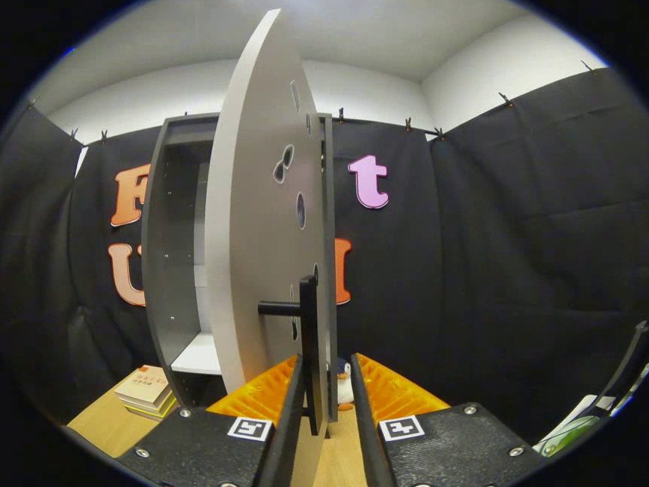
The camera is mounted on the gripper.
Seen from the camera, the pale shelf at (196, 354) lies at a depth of 45 cm.
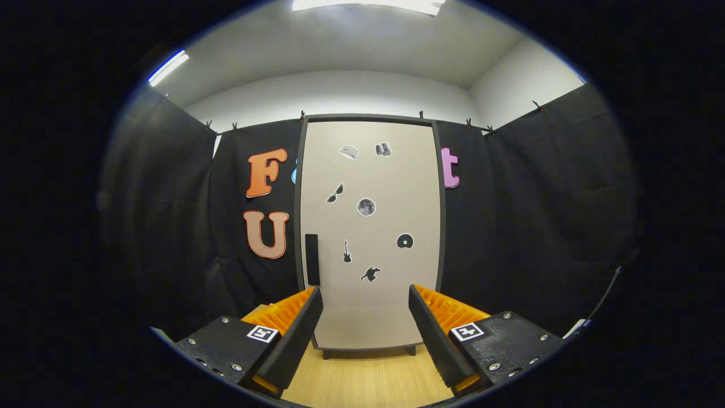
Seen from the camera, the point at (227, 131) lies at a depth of 94 cm.
